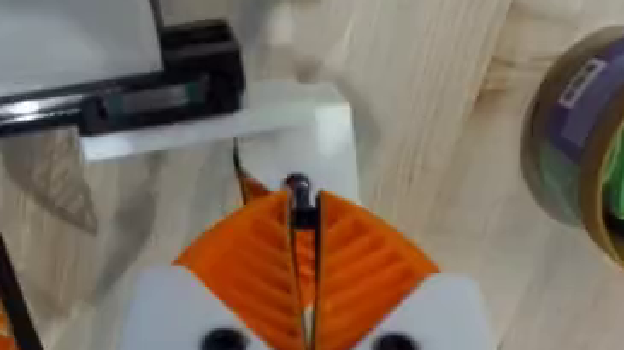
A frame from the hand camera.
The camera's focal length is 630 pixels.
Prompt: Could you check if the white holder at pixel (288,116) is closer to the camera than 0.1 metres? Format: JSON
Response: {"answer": false}

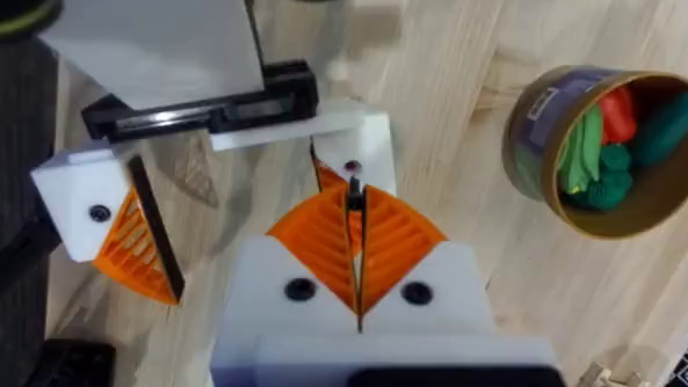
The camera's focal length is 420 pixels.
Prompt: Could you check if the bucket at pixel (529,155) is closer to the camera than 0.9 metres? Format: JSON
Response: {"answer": true}

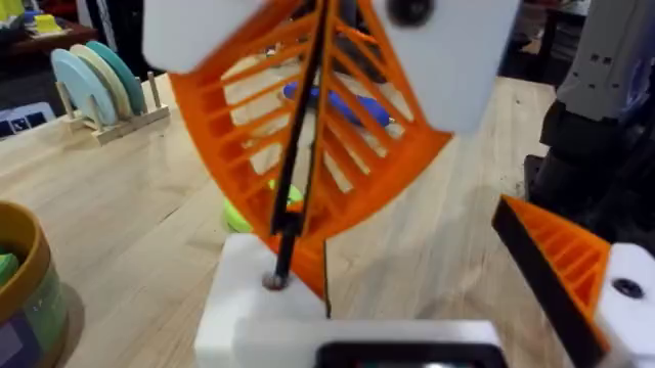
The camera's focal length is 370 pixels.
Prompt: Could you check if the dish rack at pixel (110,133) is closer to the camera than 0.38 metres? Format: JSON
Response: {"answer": false}

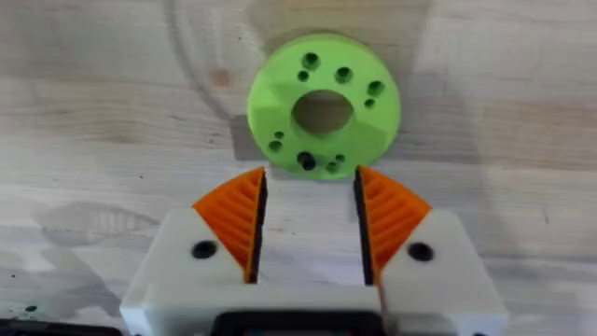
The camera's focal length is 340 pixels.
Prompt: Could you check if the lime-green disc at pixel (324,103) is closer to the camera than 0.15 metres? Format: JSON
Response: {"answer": false}

